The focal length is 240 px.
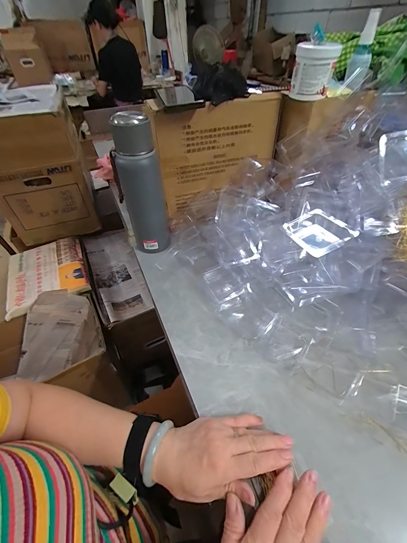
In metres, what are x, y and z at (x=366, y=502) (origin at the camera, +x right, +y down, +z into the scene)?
(0.185, 0.262, 0.271)

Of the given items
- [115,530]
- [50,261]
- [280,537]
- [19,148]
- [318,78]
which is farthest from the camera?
[50,261]

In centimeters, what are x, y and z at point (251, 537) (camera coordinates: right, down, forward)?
(4.6, 25.4, 22.9)

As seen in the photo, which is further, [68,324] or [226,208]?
[68,324]

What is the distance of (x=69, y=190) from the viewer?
1006mm

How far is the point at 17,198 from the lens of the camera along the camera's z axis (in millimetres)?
937

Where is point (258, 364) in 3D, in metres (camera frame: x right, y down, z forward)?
(0.089, 0.149, 0.383)

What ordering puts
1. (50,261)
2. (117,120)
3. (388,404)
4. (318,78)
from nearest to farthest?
(388,404), (117,120), (318,78), (50,261)

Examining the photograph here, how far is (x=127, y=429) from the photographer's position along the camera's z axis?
1.014 feet

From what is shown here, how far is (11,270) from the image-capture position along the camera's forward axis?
984mm

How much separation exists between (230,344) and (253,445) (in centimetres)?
15.2

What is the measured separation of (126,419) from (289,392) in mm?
230

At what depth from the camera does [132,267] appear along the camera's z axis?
107.8 cm

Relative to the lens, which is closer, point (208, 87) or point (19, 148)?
point (208, 87)

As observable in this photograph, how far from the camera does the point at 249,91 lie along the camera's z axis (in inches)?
20.35

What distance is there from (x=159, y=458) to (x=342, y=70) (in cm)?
81.8

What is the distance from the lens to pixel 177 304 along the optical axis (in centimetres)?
47.6

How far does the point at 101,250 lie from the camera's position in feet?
3.87

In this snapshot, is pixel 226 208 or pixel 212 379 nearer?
pixel 212 379

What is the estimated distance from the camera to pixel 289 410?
0.34 metres

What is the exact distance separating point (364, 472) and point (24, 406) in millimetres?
423

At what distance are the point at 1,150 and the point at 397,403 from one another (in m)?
1.24

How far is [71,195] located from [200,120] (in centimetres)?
77.2
